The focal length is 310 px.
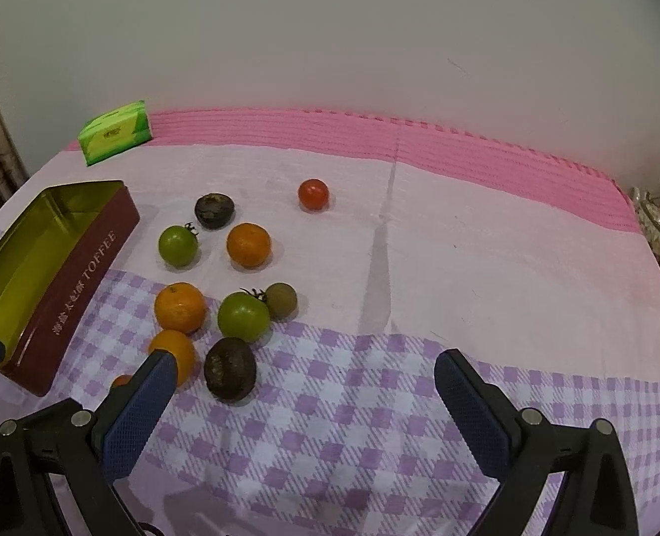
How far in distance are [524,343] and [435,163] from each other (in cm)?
26.4

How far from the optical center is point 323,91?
1.505ft

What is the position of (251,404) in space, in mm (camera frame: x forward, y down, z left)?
(182, 90, 50)

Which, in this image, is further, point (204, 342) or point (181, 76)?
point (181, 76)

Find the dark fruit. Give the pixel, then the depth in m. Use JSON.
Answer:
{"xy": [229, 368], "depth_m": 0.170}

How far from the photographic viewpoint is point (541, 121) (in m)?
0.391

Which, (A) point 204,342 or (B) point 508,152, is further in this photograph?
(B) point 508,152

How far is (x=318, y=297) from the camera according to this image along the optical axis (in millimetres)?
241

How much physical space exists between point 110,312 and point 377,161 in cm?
34.6

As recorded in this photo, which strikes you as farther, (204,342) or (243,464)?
(204,342)

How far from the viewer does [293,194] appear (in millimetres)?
325

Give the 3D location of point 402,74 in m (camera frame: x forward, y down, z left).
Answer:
(0.409, -0.304, -0.121)

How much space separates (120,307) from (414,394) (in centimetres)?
24.4

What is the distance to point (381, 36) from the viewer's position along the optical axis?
1.209 ft

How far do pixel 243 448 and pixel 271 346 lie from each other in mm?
75

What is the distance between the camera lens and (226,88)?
1.563ft

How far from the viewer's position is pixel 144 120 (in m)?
0.405

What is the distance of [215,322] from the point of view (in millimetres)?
221
